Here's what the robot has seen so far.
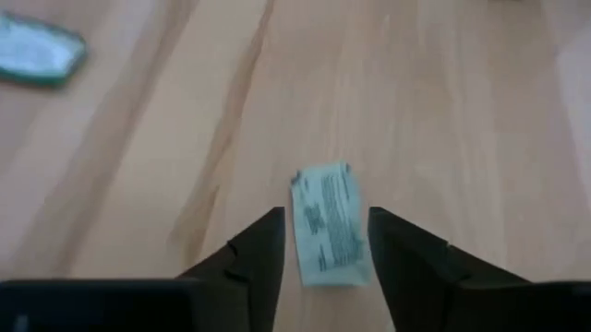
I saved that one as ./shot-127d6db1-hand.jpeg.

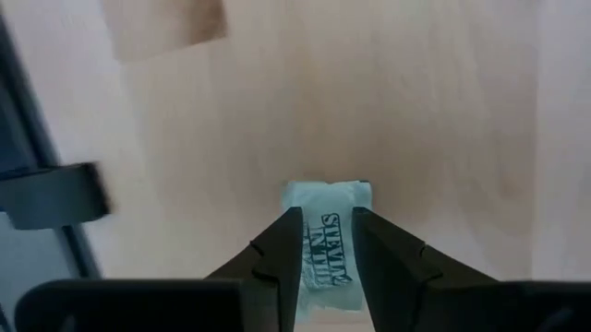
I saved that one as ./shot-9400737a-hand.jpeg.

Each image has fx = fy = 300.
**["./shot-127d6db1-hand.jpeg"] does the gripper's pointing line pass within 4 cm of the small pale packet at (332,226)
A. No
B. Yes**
B.

